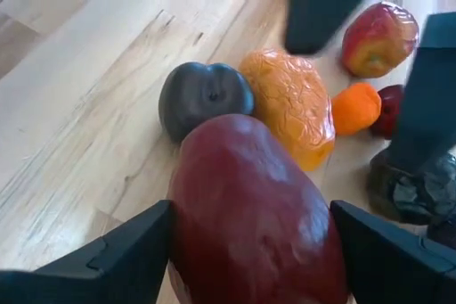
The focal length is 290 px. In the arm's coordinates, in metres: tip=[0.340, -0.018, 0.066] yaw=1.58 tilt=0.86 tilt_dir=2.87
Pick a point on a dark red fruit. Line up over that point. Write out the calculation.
Dark red fruit: at (255, 218)
Where the gripper would land: (256, 213)
Error right in the image ≈ -0.011 m
Error up in the image ≈ -0.009 m
Image right, in the arm's axes = (cos(yaw), sin(yaw)) = (cos(1.58), sin(1.58)) = (-0.009, 1.000)
Image up, in the arm's axes = (-sin(yaw), cos(yaw)) = (-1.000, -0.009)
Move = error right * image right + error up * image up = -0.011 * (-0.009, 1.000) + (-0.009) * (-1.000, -0.009) = (0.009, -0.011) m
Target = tip + move = (0.340, -0.018) + (0.009, -0.011) = (0.349, -0.029) m
Distance to move = sqrt(0.009^2 + (-0.011)^2) = 0.014 m
Lined up to begin with (within 0.02 m)? 0.014 < 0.02, so yes
